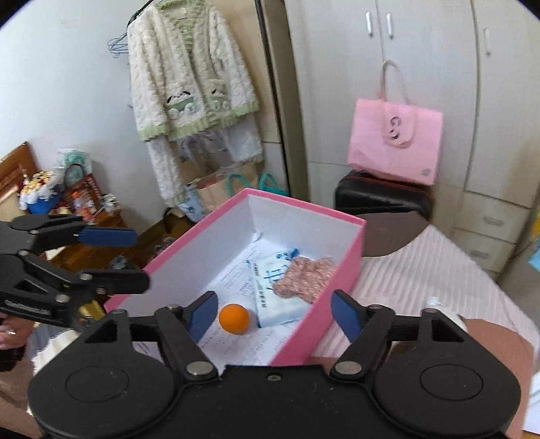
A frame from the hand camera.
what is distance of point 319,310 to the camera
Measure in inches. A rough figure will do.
10in or so.
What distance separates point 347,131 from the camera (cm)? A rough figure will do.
90cm or so.
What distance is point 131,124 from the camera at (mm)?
1246mm.
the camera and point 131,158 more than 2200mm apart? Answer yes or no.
No.
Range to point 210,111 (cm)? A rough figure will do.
Depth: 95cm.
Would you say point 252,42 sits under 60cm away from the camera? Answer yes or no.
No.
